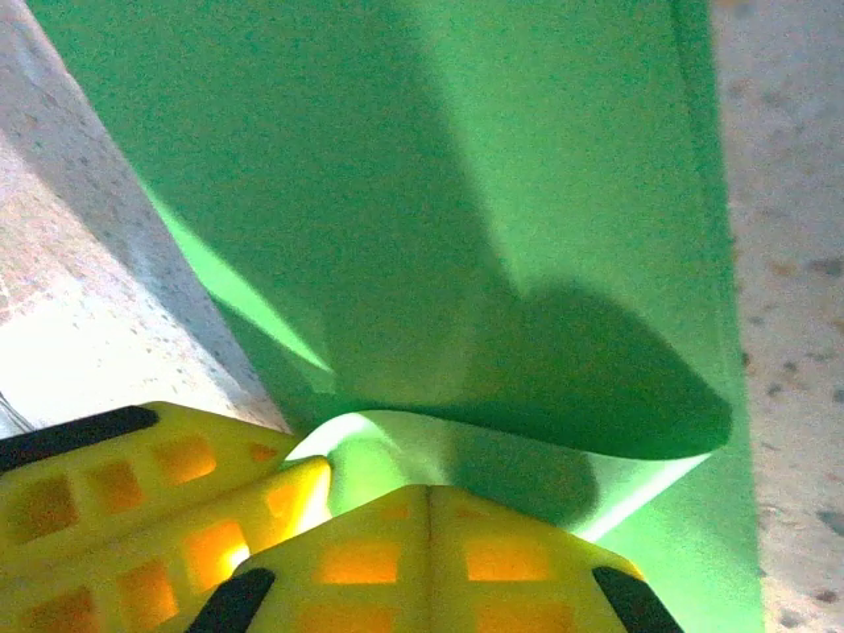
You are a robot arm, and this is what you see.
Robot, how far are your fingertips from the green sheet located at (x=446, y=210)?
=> 56 mm.
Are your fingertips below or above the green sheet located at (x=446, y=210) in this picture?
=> Below.
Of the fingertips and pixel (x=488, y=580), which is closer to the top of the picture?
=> The fingertips.
